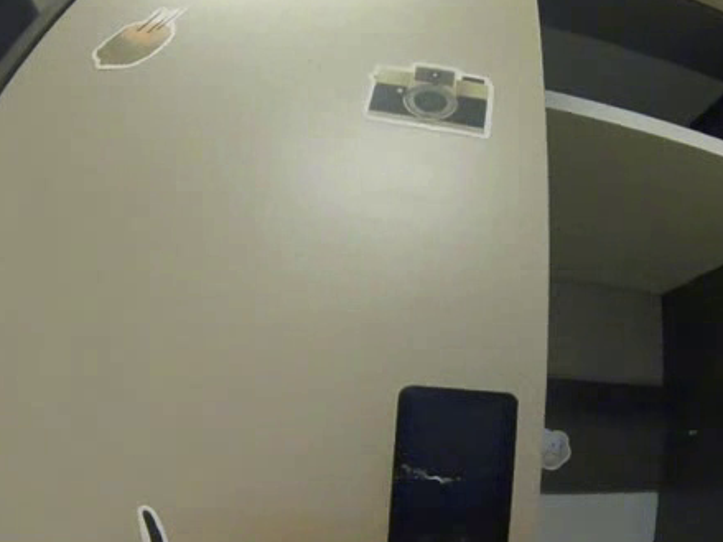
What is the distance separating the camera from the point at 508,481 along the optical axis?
0.113 metres

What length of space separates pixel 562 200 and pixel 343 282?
0.221 meters

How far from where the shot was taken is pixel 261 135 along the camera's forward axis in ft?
0.614

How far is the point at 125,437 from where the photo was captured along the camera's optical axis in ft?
0.480

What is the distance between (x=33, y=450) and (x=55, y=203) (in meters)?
0.101

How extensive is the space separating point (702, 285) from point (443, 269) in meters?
0.382

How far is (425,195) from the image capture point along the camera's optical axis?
17.9 centimetres

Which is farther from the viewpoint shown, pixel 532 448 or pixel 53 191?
pixel 53 191

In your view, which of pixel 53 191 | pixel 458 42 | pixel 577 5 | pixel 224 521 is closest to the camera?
pixel 224 521

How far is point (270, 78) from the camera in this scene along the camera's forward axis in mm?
198

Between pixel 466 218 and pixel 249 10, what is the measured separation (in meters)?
0.155

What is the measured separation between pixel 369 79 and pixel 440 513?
17.6 cm

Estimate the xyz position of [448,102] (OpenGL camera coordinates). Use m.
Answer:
(0.032, 0.075, -0.195)

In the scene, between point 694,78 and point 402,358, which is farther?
point 694,78

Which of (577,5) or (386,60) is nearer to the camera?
(386,60)

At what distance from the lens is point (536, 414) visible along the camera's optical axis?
0.151 meters

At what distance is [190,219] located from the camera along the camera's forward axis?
6.85 inches

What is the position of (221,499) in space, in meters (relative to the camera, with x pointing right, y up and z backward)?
(-0.044, -0.075, -0.140)

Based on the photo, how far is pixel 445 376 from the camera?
0.155 m

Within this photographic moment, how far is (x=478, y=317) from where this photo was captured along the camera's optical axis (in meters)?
0.162

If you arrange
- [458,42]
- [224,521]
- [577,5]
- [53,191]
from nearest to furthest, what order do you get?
[224,521] < [53,191] < [458,42] < [577,5]

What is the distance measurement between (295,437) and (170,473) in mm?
42

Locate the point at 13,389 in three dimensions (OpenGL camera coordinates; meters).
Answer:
(-0.123, -0.040, -0.150)
